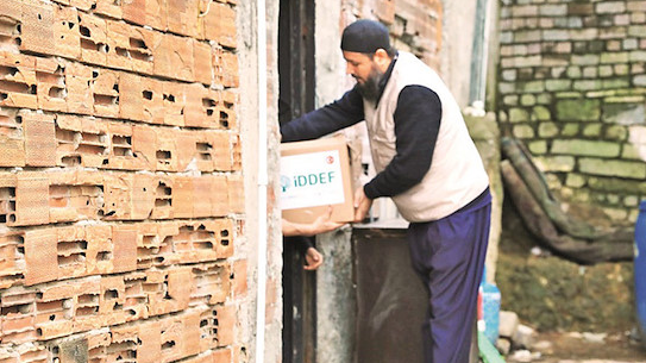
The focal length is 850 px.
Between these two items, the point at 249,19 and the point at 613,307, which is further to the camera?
the point at 613,307

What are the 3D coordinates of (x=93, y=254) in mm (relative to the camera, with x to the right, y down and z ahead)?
(-631, 200, 2333)

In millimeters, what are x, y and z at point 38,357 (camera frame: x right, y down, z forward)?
(-719, 445, 2151)

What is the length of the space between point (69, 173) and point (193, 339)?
79cm

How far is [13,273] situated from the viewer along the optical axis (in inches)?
81.3

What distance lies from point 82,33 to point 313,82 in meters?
1.72

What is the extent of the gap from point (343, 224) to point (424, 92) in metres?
0.66

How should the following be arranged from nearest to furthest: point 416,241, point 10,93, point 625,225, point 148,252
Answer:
point 10,93, point 148,252, point 416,241, point 625,225

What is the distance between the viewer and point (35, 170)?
84.3 inches

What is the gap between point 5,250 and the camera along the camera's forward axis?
2.05 metres

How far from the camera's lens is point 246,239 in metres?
3.05

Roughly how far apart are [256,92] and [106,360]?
115 centimetres

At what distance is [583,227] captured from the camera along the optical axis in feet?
23.5

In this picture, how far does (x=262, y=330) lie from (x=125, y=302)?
600 millimetres

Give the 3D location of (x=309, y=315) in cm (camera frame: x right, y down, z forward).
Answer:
(-6, 63, 395)

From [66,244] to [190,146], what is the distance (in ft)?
2.05

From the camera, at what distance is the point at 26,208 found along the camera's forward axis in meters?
2.11

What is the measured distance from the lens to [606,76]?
7.82m

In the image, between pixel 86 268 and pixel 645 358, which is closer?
pixel 86 268

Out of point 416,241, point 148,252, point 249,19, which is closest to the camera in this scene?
point 148,252

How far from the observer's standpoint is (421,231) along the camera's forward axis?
144 inches

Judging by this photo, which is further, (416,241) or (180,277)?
(416,241)

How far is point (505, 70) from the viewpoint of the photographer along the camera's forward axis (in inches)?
321
